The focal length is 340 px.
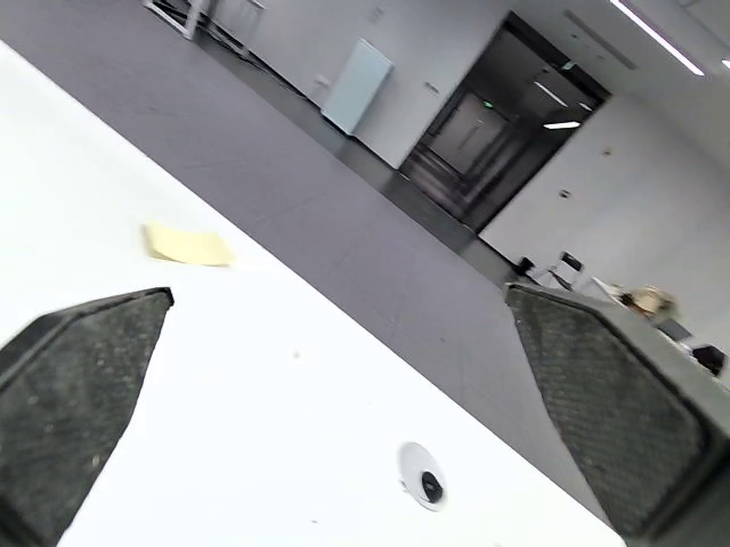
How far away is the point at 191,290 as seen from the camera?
0.33 meters

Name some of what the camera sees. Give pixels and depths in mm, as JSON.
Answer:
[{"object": "yellow note", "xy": [188, 242], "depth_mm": 371}]

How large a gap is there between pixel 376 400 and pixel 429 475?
0.279ft

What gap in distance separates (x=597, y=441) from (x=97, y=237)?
1.222 ft

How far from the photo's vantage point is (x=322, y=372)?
350 millimetres

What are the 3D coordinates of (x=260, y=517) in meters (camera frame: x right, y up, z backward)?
(-0.062, -0.152, -0.224)

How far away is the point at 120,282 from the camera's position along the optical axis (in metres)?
0.29

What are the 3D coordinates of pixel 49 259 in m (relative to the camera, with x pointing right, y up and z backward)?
(-0.236, 0.018, -0.265)

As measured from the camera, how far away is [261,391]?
294mm

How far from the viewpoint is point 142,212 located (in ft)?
1.19

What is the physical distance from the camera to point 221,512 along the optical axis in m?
0.21

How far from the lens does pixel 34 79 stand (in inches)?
16.17

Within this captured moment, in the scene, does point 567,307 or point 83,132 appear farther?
point 83,132

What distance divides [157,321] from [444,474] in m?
0.34

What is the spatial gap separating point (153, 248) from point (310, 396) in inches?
8.14

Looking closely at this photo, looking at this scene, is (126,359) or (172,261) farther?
(172,261)

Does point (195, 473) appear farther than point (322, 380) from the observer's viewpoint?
No

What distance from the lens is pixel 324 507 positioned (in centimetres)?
25.3
